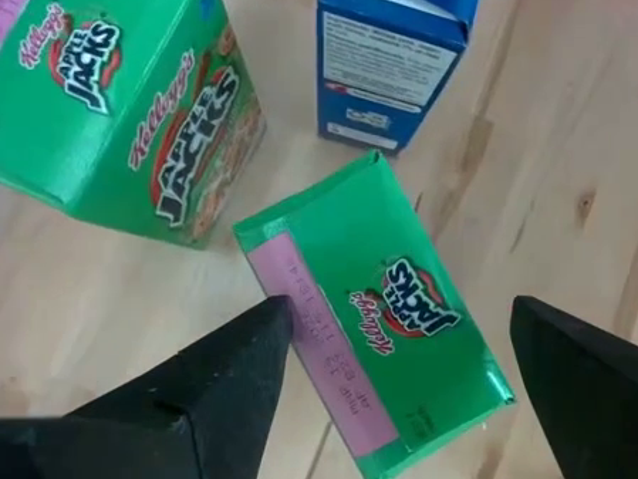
Check whether the camera can see a green cereal box.
yes
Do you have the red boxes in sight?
no
Checking: how far is point column 486, row 175 from my camera right now? I need it in inches.
about 9.2 inches
